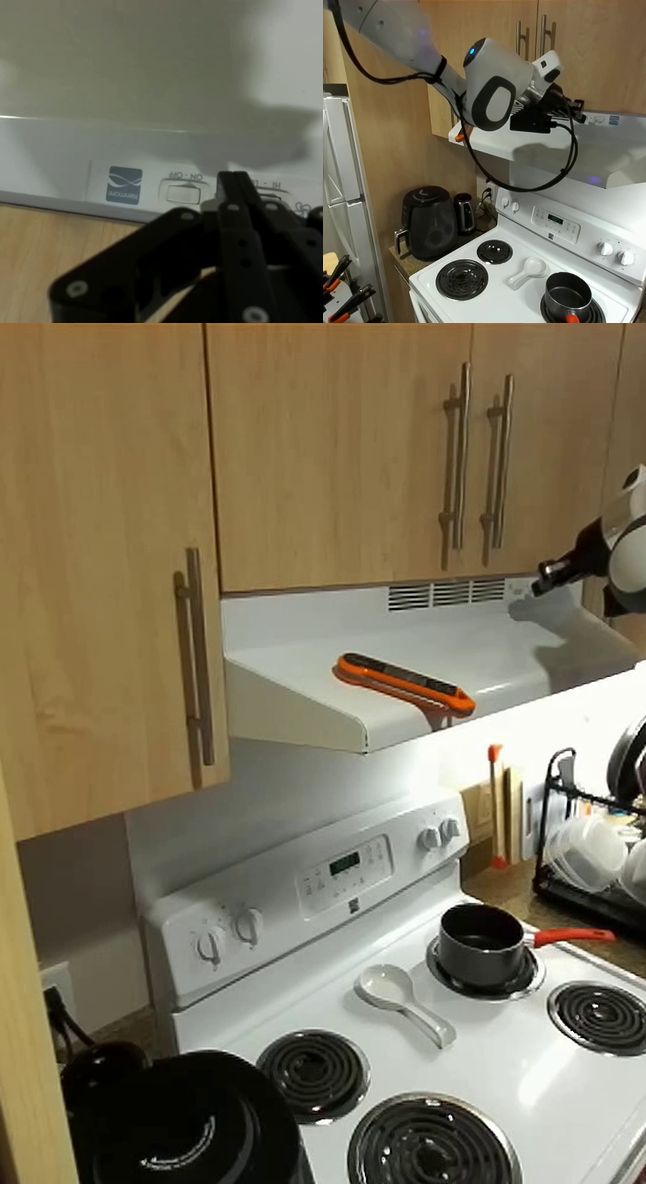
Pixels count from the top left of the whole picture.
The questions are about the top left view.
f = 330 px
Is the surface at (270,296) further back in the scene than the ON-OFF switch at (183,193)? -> no
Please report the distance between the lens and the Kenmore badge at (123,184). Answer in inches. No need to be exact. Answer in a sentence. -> In this image, the depth of the Kenmore badge at (123,184) is roughly 8 inches.
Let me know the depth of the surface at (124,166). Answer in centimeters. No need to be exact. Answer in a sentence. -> The depth of the surface at (124,166) is 21 centimeters.
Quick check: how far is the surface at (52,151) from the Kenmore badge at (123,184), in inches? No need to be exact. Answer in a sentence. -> A straight line from the surface at (52,151) to the Kenmore badge at (123,184) would be 2 inches long.
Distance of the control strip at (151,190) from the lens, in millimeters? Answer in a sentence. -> The distance between the lens and the control strip at (151,190) is 206 millimeters.
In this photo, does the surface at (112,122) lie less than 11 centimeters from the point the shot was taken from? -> no
